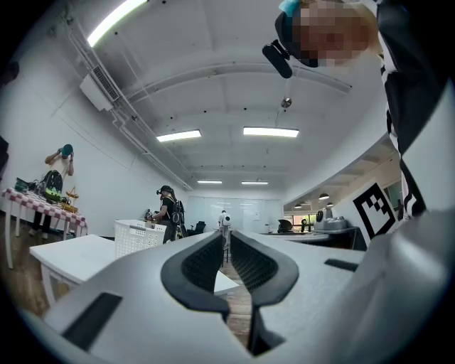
Input: What distance is the surface at x=312, y=114 from the camera at, in metres?
Output: 2.20 m
Input: Does the camera see the surface at x=310, y=161 from a shorter distance than the basket at x=135, y=236? Return a boolean.
Output: false
Input: Is the surface at x=154, y=166 less than 9 m from the camera? Return a boolean.
Output: true
Input: Depth estimate for the surface at x=149, y=108, please. Answer in metres.
Output: 2.30 m
Input: The surface at x=319, y=170 and the basket at x=135, y=236: distance, in metres?
Output: 4.26 m
Input: Please tell me the depth of the surface at x=293, y=118 as seen from the camera. Answer in metres.
Output: 2.46 m
Input: Who's closer to the camera, the surface at x=319, y=170 or the surface at x=207, y=85?
Output: the surface at x=207, y=85
Input: Estimate the real-world distance between the surface at x=154, y=166 and the surface at x=312, y=114. Answer in metres.
Output: 5.56 m
